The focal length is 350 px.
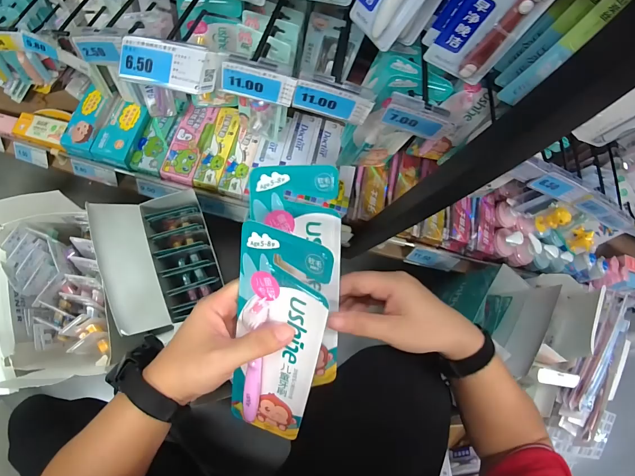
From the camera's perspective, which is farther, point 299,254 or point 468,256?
point 468,256

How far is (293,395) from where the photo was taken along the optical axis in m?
0.29

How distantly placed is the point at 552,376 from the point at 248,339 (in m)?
0.47

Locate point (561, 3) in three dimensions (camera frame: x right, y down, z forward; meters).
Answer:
(0.213, -0.192, 0.187)

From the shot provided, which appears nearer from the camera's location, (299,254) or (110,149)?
(299,254)

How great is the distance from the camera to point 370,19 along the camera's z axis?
245 mm

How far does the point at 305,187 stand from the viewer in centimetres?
27.7

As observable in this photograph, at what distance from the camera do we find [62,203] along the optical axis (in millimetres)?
359

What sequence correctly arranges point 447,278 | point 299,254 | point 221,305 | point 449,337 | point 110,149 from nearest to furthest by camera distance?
point 299,254 < point 221,305 < point 449,337 < point 110,149 < point 447,278

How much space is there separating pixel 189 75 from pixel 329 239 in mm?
182

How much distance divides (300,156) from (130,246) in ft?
0.99

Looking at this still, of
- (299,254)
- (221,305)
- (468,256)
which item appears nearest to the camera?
(299,254)

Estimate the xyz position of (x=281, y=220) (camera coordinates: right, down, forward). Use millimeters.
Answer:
(-29, -15, 284)

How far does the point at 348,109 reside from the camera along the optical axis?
286mm

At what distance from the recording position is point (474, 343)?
11.49 inches

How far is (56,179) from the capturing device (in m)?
0.59

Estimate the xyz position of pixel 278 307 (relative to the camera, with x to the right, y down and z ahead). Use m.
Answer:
(-0.030, 0.053, 0.260)

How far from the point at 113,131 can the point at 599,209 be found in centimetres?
73.7

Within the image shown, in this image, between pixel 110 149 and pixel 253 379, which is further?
pixel 110 149

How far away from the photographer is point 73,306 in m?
0.42

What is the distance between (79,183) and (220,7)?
541 mm

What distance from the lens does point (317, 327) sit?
25.1 cm

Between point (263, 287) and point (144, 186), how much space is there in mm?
383
